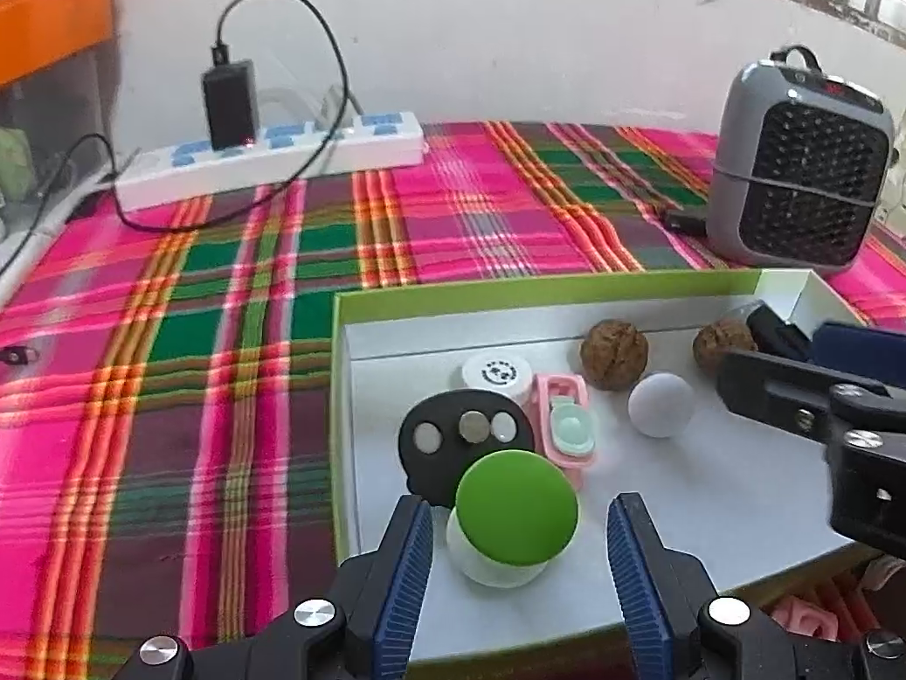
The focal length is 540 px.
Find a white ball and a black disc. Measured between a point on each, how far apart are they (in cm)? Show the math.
White ball: at (660, 402), depth ≈ 19.5 cm
Black disc: at (453, 433), depth ≈ 17.0 cm
Difference in the image plane ≈ 7.4 cm
Depth difference = 19.5 − 17.0 = 2.5 cm
Distance = √(difference in the image plane² + depth difference²) = √(7.4² + 2.5²) = 7.8 cm
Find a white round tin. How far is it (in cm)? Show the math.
Position in the image: (494, 375)
Edges: (464, 362), (532, 384)
Size in the image = √((532 − 464)² + (384 − 362)²) = 71 px
Actual size ≈ 2.7 cm
Depth = focal length × actual size ÷ size in the image = 540 × 2.7 ÷ 71 = 20.5 cm
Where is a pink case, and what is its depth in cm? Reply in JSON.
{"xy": [568, 427], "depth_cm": 17.8}
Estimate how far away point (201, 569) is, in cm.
14.7
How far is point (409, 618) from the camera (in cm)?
9.0
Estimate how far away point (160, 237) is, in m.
0.297
